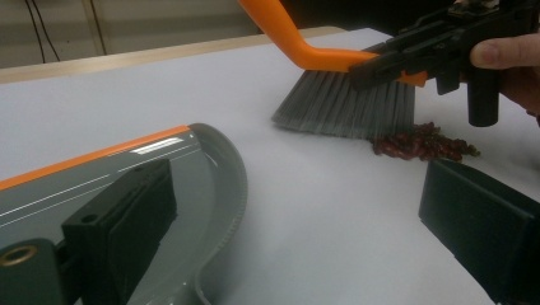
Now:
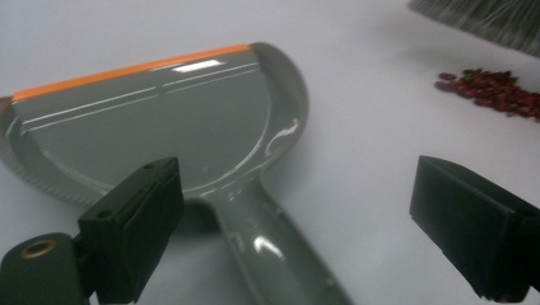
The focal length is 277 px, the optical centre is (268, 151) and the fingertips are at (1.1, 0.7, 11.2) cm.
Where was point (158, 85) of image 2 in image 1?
[113, 172]
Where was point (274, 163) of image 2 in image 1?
[215, 257]
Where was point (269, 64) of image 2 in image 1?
[208, 140]
